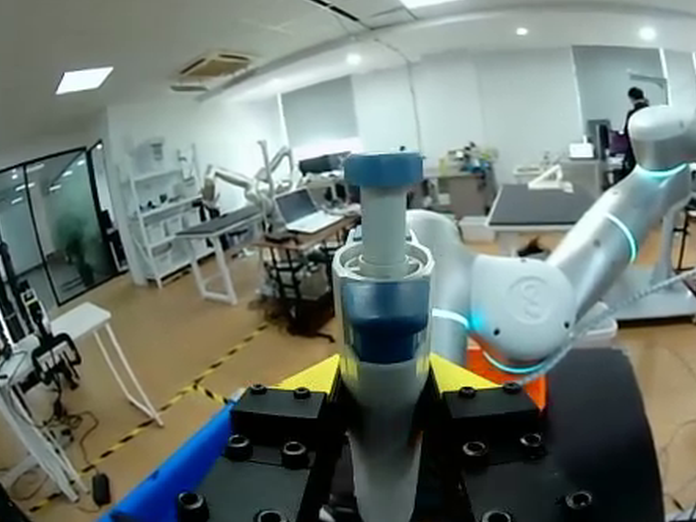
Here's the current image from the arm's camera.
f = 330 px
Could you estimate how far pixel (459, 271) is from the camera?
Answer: 30.6 centimeters
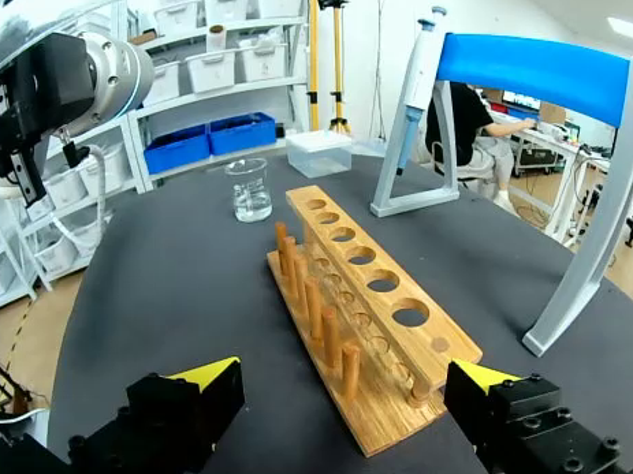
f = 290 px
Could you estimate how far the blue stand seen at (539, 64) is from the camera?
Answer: 16.8 centimeters
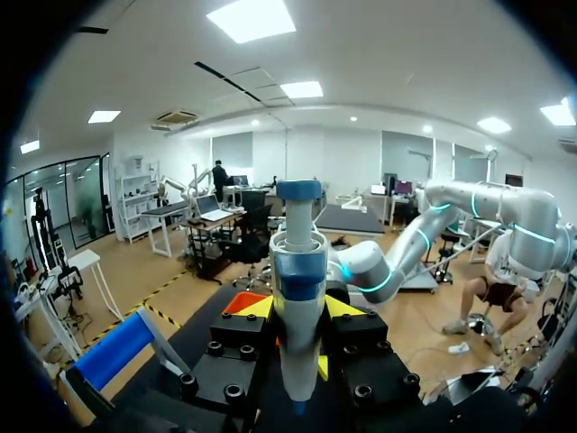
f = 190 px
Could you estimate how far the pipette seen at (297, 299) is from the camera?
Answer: 9.8 centimeters
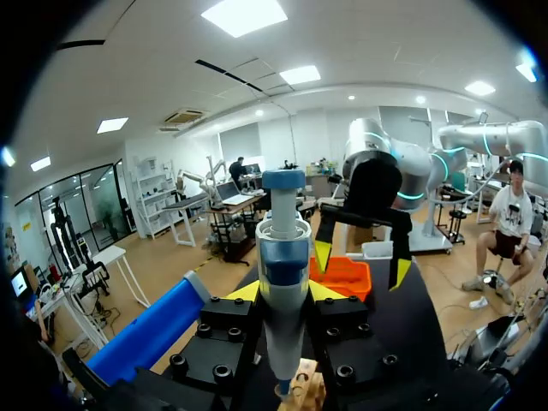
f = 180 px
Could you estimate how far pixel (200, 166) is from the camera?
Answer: 545.5 centimeters
